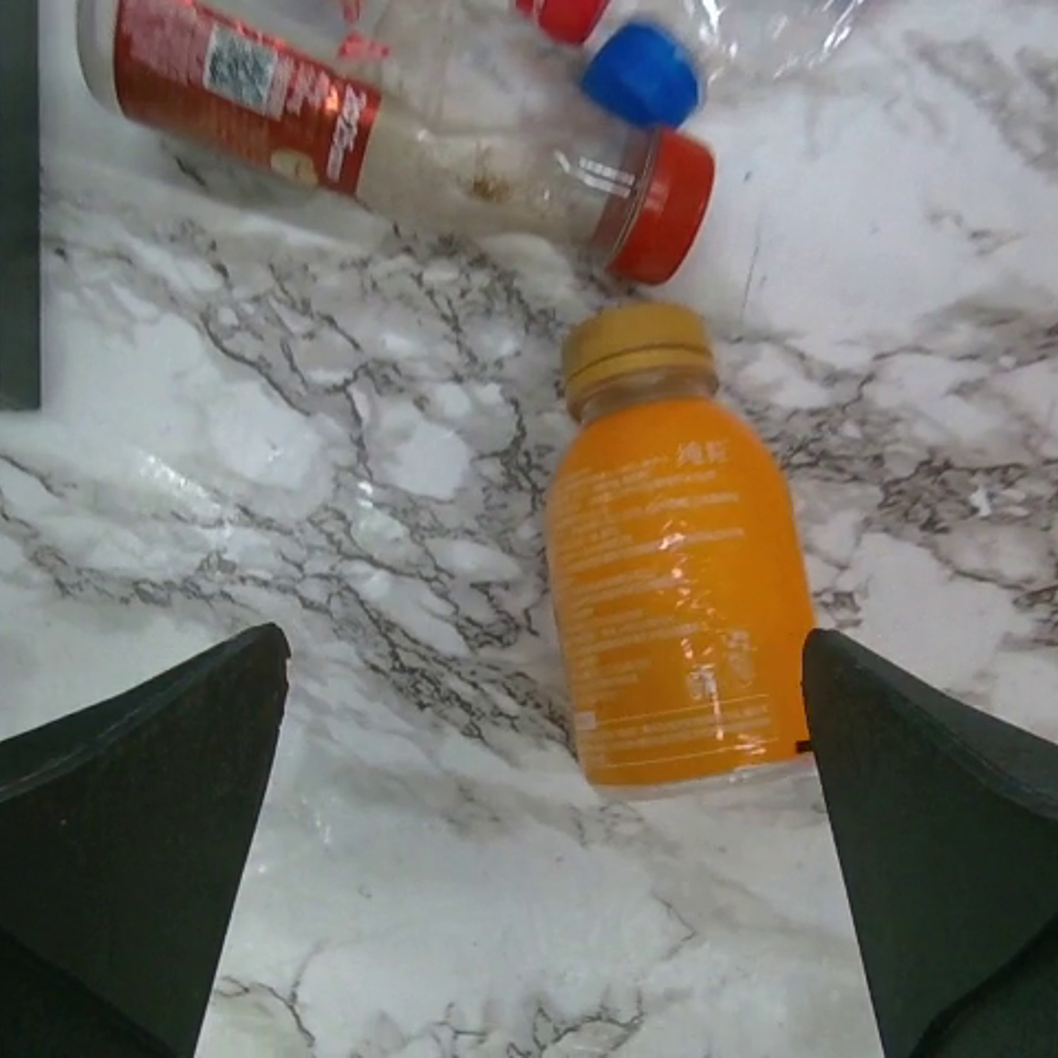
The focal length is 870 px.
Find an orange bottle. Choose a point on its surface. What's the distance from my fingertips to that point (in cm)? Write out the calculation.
Where the fingertips would meet: pixel (543, 649), depth ≈ 14.9 cm
Orange bottle: pixel (686, 618), depth ≈ 18.9 cm
Ahead = object depth − fingertip depth = 18.9 − 14.9 = 4.0 cm
Right of the fingertips ≈ 2.9 cm
Down from the fingertips ≈ -0.2 cm
Distance = √(ahead² + right² + down²) = √(4.0² + 2.9² + (-0.2)²) = 4.9 cm
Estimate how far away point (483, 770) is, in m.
0.24
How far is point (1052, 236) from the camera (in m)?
0.28
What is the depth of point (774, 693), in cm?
18.8
